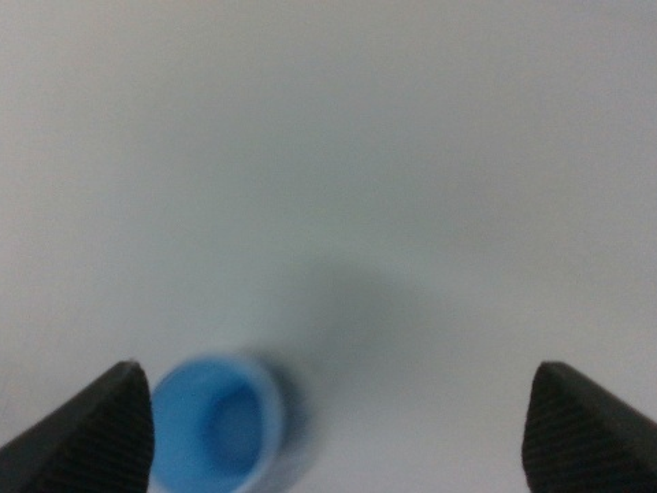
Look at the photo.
Compute the depth of pixel x=414, y=351 in camera coordinates.
Its depth is about 0.374 m.
Pixel x=352, y=93 is further than pixel x=353, y=395 by how much?
I'd say 0.061 m.
Where along the depth axis is pixel x=472, y=39, counting from the camera?
About 0.430 m.
If I'm looking through this camera, how far away is the cup located at x=214, y=421?
Somewhere near 0.347 m.
What distance separates pixel x=160, y=232 from the camera?
It's roughly 0.417 m from the lens.
Estimate how far from the lens pixel x=177, y=329 is.
Somewhere near 0.396 m.
From the camera, how far is pixel x=427, y=173?
I'd say 0.408 m.
